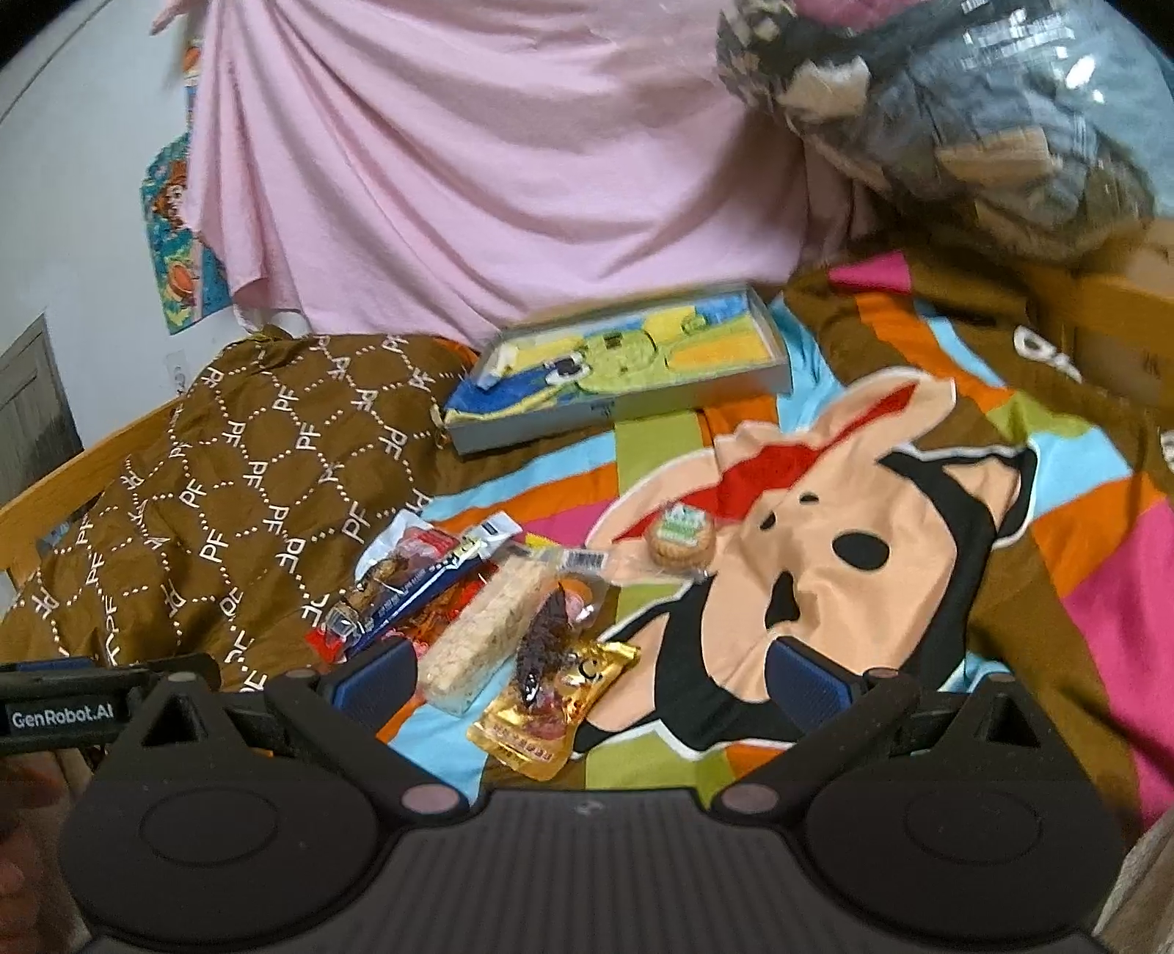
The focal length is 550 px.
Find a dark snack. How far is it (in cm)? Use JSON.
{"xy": [544, 639], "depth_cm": 32.8}
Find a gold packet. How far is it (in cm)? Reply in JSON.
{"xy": [551, 720], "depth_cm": 29.6}
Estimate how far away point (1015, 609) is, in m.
0.212
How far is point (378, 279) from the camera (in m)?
0.686
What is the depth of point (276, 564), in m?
0.425
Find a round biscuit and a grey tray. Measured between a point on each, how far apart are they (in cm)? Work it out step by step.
Round biscuit: pixel (681, 540), depth: about 39.6 cm
Grey tray: pixel (624, 412), depth: about 51.7 cm
Offset in the image plane: about 12.1 cm
Depth offset = 51.7 - 39.6 = 12.1 cm
Straight-line distance = sqrt(offset in the image plane^2 + depth offset^2) = sqrt(12.1^2 + 12.1^2) = 17.1 cm
